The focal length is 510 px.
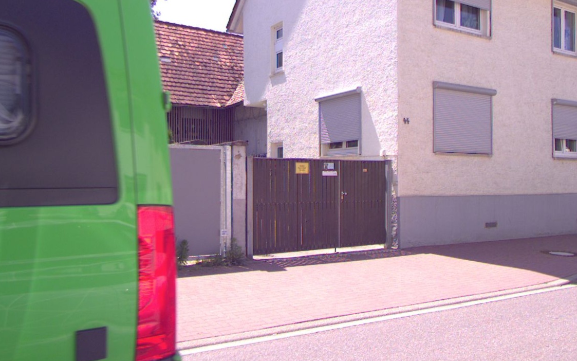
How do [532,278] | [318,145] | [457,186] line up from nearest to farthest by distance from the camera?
[532,278]
[457,186]
[318,145]

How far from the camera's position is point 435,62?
11.5 meters

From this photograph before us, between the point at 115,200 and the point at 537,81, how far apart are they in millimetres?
13976

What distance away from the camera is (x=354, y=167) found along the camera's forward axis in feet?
34.2

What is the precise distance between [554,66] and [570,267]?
287 inches

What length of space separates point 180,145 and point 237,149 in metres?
0.25

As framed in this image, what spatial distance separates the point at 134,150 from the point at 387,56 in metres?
9.80

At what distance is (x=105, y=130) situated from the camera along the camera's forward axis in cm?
191

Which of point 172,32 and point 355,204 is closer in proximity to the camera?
point 172,32

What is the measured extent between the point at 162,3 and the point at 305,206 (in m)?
7.96

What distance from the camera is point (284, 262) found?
8591 millimetres

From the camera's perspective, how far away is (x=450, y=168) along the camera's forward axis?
38.5 feet

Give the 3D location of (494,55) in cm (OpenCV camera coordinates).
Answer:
(504, -296, 1266)

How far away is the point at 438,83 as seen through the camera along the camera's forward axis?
11.3 metres

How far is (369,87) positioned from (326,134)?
1870mm

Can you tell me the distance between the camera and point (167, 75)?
2.02 m

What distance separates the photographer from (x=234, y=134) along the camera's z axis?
6.95 feet

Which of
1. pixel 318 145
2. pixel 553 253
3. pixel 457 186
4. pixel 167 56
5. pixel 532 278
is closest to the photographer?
pixel 167 56

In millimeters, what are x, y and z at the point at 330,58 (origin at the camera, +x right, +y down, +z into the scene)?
(1037, -2917, 12605)

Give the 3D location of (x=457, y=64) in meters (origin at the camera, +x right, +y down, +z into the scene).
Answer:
(3.88, -2.58, 11.85)

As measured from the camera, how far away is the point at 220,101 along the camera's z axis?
211cm

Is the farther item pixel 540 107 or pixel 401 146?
pixel 540 107

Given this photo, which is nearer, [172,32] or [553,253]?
[172,32]
